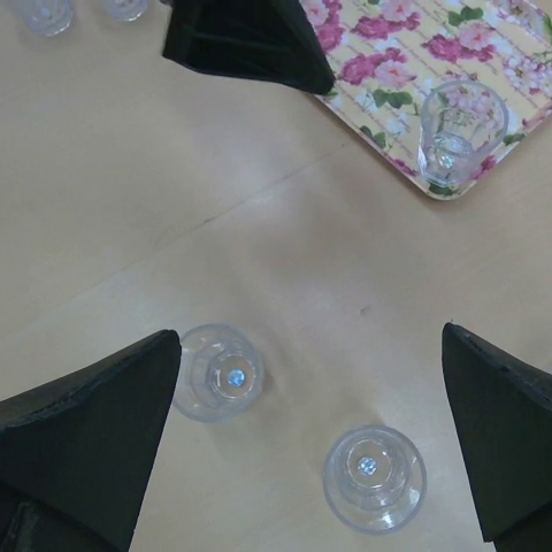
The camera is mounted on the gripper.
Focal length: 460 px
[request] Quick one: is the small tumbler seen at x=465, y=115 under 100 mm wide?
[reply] Yes
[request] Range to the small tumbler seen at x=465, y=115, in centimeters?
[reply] About 41.2 cm
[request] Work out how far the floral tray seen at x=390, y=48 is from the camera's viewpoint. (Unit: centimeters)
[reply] About 43.2 cm
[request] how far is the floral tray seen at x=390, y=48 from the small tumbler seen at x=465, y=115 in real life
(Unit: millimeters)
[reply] About 98 mm
